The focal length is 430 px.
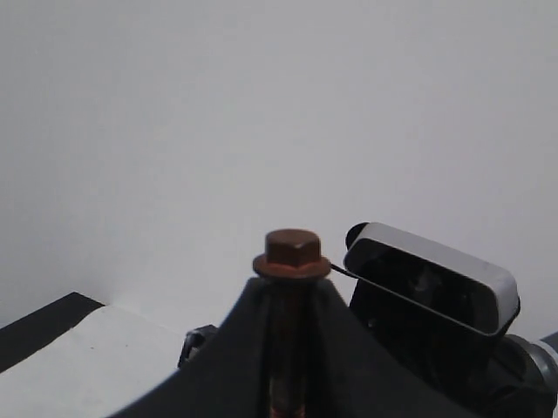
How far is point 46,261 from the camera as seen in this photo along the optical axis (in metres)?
0.745

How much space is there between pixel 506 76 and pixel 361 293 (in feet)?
1.292

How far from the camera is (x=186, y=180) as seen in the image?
639 millimetres

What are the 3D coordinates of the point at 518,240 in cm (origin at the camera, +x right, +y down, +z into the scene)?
(29.5, 6.3, 53.7)

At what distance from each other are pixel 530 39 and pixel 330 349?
20.49 inches

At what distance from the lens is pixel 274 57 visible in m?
0.561

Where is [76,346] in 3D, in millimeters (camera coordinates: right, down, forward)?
(-300, 231, 642)

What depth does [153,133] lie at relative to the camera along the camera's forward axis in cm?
63.5

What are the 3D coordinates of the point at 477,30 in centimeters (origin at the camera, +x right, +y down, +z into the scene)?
(22.4, -18.2, 49.2)

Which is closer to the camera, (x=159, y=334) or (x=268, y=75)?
(x=268, y=75)

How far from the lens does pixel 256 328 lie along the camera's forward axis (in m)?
0.088

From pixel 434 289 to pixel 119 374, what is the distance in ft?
1.883

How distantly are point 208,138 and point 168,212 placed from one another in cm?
13.7

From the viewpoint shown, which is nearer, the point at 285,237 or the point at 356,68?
the point at 285,237

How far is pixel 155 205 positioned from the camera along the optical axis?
26.11 inches

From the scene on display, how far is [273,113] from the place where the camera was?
579 millimetres

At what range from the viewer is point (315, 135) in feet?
1.876

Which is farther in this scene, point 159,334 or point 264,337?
point 159,334

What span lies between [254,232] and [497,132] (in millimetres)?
343

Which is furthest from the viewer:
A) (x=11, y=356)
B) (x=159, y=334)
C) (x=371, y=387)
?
(x=159, y=334)

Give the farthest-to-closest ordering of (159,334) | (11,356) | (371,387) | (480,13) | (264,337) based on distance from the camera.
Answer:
(159,334)
(11,356)
(480,13)
(264,337)
(371,387)

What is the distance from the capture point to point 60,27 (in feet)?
2.066

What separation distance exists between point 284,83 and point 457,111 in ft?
0.710
